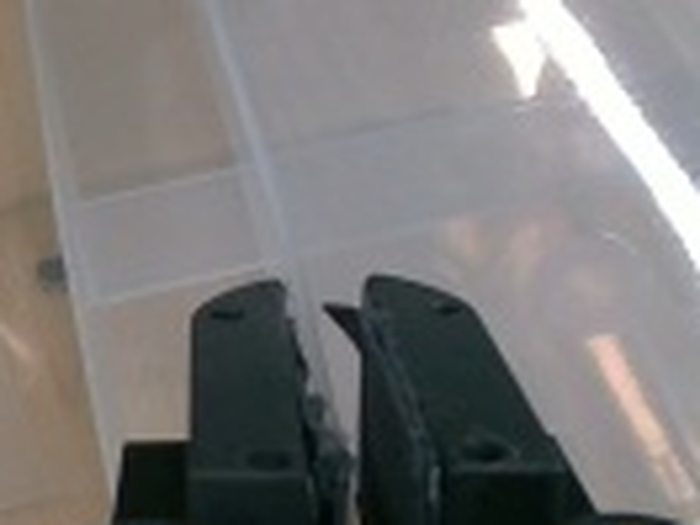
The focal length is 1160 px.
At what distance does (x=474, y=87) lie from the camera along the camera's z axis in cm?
22.4

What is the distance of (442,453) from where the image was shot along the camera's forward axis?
78 millimetres

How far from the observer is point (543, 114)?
0.739 feet

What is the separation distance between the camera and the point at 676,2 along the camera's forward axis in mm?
232

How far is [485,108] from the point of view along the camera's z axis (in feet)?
0.735

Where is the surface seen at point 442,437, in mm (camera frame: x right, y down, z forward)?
(6, 12, 80)

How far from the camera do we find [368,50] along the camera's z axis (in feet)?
0.726

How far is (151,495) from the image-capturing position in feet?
0.268

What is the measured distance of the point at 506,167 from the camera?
0.223m

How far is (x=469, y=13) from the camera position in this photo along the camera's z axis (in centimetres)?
22.7

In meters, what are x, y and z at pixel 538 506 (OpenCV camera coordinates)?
(0.012, 0.016, 0.077)
